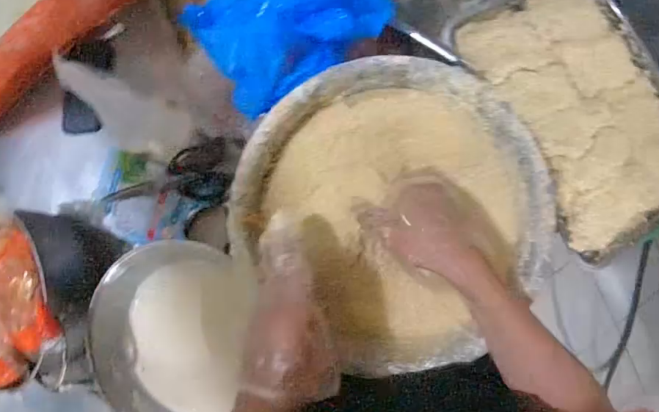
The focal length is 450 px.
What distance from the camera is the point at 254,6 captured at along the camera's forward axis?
0.455 m

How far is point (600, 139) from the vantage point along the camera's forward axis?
49.7cm

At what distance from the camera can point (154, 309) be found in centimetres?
56.7

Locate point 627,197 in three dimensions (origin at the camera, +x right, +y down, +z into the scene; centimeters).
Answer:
(37.6, -1.7, 48.5)

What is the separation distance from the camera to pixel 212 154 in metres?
0.576

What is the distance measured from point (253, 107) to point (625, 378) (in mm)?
1603

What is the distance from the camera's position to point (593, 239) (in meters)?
0.503

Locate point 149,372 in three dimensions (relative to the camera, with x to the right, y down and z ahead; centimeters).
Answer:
(-25.5, 22.4, 56.3)

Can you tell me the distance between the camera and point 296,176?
1.652 feet

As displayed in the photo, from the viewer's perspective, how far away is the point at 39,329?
45.3 cm

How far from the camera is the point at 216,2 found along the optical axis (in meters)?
0.473

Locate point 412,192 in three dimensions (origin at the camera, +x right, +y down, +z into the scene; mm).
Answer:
(84, -14, 457)

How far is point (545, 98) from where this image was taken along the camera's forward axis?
19.71 inches
